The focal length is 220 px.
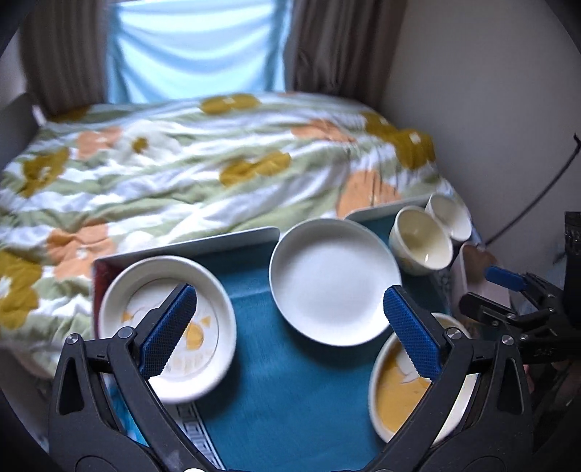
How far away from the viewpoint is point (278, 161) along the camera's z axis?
0.65 m

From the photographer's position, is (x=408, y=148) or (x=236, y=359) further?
(x=408, y=148)

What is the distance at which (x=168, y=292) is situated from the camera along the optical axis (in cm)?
24.5

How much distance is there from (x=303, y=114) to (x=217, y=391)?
0.97 meters

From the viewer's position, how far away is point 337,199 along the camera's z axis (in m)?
0.66

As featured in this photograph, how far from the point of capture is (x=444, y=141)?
35.49 inches

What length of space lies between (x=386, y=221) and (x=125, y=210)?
2.170 ft

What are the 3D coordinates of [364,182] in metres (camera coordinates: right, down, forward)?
(0.248, -0.135, 0.722)

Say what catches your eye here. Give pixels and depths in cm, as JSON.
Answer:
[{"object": "yellow-centred plate", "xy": [410, 385], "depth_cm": 20.9}, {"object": "white bowl", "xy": [448, 215], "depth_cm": 38.5}, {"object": "teal mat", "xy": [254, 290], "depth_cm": 27.4}, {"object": "cream bowl", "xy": [421, 241], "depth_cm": 34.2}, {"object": "floral quilt", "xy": [199, 159], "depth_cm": 66.1}, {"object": "plain white plate", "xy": [335, 281], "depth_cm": 29.7}]

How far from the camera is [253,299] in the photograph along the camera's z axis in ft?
0.88

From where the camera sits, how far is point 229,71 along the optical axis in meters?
1.05

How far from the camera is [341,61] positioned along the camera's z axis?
1.01 meters

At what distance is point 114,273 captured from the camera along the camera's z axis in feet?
0.74

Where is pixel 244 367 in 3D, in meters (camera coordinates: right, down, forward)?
(-0.053, 0.167, 0.213)

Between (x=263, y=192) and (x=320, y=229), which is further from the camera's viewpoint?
(x=263, y=192)

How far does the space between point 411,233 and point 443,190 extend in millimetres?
640

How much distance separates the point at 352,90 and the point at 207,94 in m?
0.89

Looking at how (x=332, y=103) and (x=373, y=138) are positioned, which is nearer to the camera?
(x=373, y=138)
